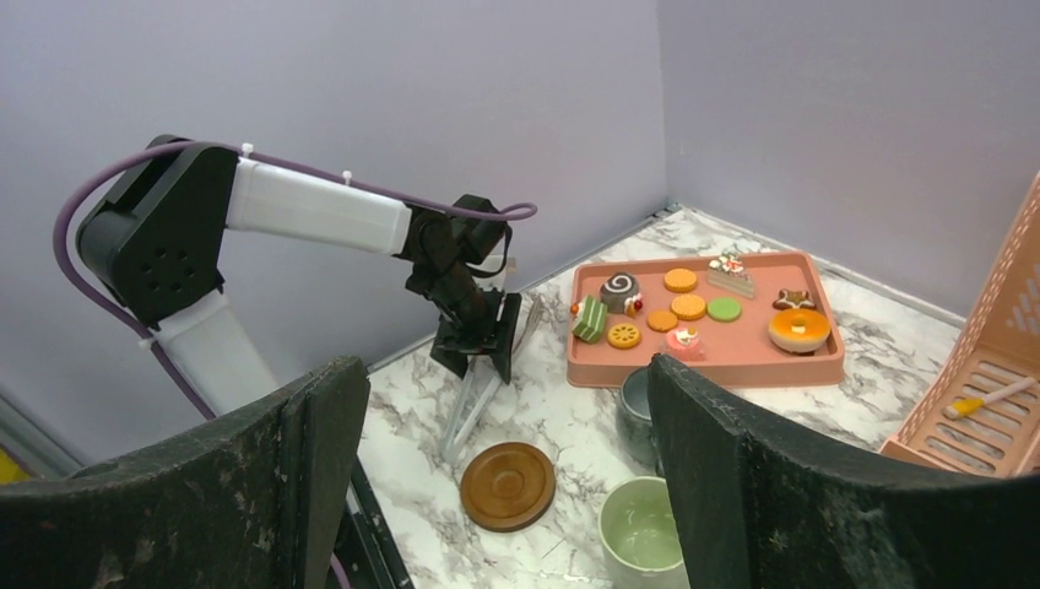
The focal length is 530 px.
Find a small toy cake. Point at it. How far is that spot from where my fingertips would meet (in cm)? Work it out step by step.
Where the fingertips would meet: at (503, 366), depth ≈ 14.9 cm
Small toy cake: at (727, 275), depth ≈ 75.9 cm
Ahead = object depth - fingertip depth = 75.9 - 14.9 = 61.0 cm
Right of the fingertips ≈ 29.8 cm
Down from the fingertips ≈ -5.1 cm
Distance = √(ahead² + right² + down²) = √(61.0² + 29.8² + (-5.1)²) = 68.1 cm
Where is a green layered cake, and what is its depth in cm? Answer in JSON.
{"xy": [590, 309], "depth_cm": 73.9}
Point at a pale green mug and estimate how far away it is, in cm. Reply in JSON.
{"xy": [637, 520], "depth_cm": 50.7}
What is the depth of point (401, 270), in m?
0.822
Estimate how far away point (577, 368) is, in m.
0.694
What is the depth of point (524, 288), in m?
0.911
